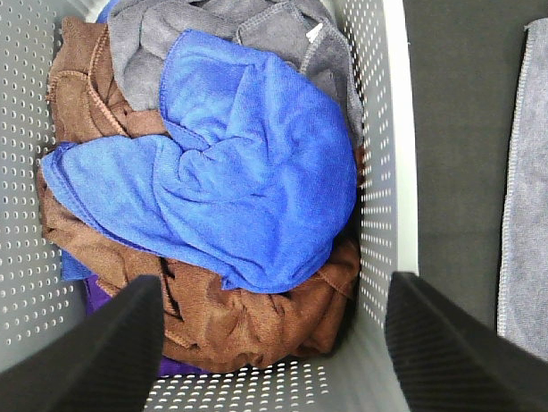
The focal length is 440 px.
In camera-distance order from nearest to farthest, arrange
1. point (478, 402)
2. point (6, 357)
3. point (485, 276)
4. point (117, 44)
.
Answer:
point (478, 402)
point (6, 357)
point (117, 44)
point (485, 276)

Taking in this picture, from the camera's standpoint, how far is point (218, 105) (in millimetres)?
330

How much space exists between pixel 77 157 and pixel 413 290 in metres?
0.292

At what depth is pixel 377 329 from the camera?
293mm

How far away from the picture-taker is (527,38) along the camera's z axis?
390 millimetres

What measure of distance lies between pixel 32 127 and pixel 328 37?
0.235 meters

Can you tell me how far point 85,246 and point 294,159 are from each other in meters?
0.173

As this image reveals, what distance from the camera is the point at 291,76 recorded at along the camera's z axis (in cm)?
32.3

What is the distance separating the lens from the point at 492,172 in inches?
15.54

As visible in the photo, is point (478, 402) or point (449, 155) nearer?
point (478, 402)

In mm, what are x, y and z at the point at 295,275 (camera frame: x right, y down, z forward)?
(17, 53, 338)

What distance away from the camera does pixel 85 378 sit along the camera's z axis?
0.074m

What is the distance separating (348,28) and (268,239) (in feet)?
0.584

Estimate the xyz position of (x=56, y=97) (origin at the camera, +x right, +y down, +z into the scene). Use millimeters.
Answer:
(-170, -85, 345)

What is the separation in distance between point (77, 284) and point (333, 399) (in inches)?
9.01

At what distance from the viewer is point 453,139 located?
15.62 inches

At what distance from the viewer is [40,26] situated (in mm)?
338

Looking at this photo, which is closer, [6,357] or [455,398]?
[455,398]

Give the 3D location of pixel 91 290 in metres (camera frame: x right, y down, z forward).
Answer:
(-0.153, 0.070, 0.374)

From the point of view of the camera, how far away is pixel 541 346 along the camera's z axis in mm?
387

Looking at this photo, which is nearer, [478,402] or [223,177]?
[478,402]

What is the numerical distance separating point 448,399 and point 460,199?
338 millimetres

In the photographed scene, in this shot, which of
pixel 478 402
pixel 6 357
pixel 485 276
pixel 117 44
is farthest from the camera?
pixel 485 276
